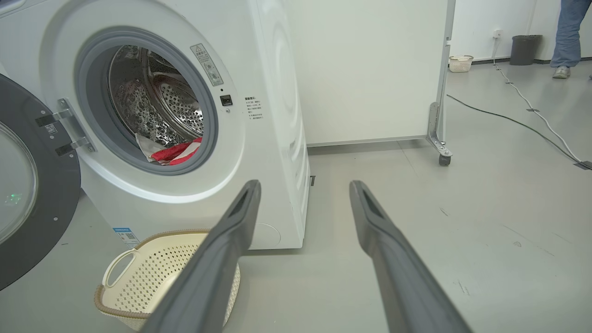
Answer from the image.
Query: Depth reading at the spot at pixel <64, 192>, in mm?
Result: 500 mm.
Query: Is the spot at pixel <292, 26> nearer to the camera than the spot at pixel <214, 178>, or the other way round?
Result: The spot at pixel <214, 178>.
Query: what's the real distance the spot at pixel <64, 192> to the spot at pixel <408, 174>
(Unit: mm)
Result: 1121 mm.
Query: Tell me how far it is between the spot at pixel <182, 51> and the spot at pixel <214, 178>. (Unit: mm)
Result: 280 mm.
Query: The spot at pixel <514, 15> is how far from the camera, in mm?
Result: 2252 mm.
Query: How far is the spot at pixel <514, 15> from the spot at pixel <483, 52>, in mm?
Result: 420 mm.
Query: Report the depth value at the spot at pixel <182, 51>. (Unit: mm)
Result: 424 mm.
